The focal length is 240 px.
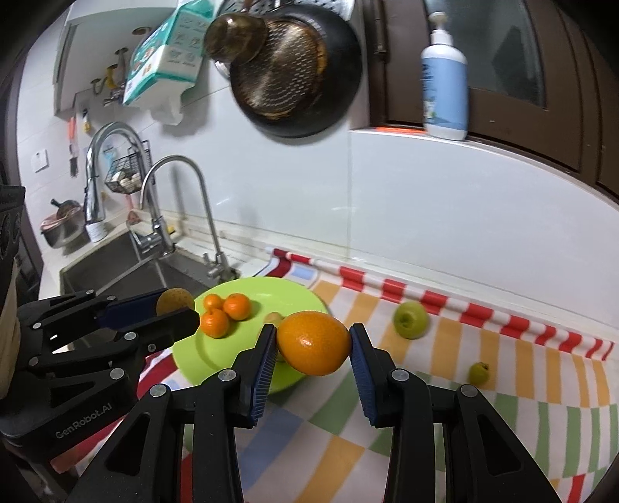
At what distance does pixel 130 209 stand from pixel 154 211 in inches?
22.85

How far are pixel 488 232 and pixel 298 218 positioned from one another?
303 mm

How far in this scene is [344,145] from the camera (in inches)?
11.76

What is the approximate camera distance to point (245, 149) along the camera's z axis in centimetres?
38.6

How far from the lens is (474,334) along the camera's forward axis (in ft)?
0.923

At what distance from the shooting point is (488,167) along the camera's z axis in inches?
8.29

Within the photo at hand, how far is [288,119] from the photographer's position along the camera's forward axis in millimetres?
282

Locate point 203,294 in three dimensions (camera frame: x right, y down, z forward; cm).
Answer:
(-17.6, 4.6, 35.5)

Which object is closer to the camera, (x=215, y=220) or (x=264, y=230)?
(x=264, y=230)

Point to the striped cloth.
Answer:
(516, 361)

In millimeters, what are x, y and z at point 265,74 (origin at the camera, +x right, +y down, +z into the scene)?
(-65, -262, 244)

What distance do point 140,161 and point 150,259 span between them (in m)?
0.273

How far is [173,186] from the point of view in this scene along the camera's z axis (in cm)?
57.4

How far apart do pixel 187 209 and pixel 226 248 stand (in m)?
0.200

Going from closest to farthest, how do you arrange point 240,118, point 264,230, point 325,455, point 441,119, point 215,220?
point 325,455 < point 441,119 < point 240,118 < point 264,230 < point 215,220

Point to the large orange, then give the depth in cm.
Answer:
(313, 343), 10.2 cm

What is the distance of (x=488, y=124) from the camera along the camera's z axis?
0.738ft

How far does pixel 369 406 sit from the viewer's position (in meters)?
0.072

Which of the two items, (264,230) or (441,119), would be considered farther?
(264,230)
